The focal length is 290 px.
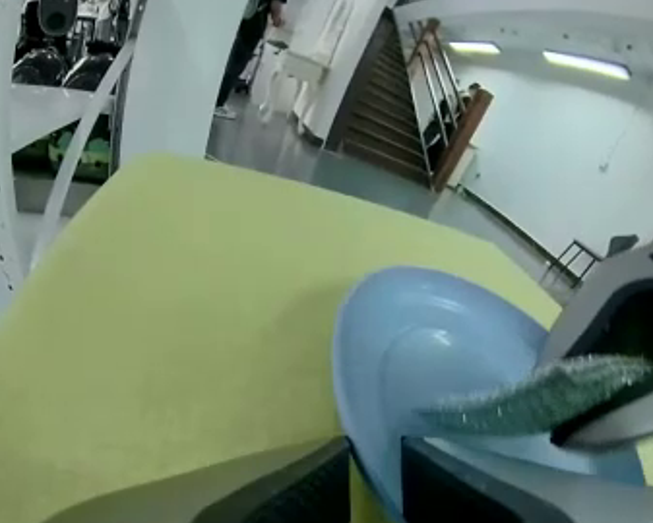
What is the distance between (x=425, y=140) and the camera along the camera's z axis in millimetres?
3575

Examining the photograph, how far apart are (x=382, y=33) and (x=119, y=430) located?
3.267m

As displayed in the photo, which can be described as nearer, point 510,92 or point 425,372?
point 425,372

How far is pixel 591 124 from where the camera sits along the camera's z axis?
98.30 inches

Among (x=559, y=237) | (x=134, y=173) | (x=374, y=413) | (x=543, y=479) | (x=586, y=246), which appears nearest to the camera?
(x=543, y=479)

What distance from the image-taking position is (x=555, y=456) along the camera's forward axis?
0.439 feet

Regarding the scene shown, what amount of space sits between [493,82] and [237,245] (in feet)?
16.618

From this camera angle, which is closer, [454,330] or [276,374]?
[276,374]

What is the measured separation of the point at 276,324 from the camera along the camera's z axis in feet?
0.590

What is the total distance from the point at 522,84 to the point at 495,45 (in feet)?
2.309

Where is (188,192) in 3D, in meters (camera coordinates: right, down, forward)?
(-0.133, -0.068, 0.277)

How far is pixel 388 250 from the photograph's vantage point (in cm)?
32.7

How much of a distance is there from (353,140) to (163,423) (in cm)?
314.5

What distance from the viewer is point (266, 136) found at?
2487 millimetres

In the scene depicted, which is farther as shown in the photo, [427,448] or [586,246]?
[586,246]

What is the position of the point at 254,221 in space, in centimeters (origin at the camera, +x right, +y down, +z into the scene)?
(-6.7, -3.7, 27.5)

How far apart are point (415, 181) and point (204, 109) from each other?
279.1cm

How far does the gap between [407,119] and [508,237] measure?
1959mm

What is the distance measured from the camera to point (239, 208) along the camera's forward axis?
285 mm

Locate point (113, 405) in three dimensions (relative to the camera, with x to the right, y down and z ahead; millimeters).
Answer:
(-92, 57, 103)

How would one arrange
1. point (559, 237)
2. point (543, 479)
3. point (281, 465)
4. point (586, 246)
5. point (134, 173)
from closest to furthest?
1. point (543, 479)
2. point (281, 465)
3. point (134, 173)
4. point (586, 246)
5. point (559, 237)

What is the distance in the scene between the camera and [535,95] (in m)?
3.124

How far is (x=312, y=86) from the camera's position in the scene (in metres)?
2.889
